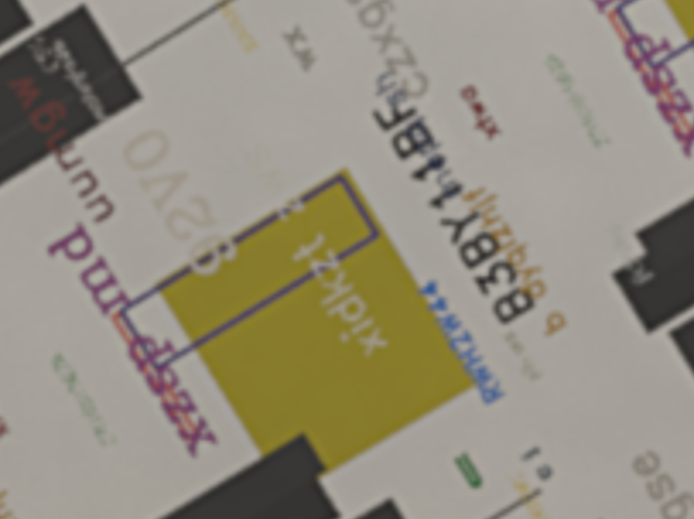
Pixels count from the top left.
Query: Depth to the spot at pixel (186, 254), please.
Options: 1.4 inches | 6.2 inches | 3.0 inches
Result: 6.2 inches
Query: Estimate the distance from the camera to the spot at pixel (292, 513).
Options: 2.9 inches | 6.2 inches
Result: 6.2 inches
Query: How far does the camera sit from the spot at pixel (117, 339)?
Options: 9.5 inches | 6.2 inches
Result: 6.2 inches
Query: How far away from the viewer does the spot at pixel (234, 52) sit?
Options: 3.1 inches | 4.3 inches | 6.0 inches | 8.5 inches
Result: 6.0 inches
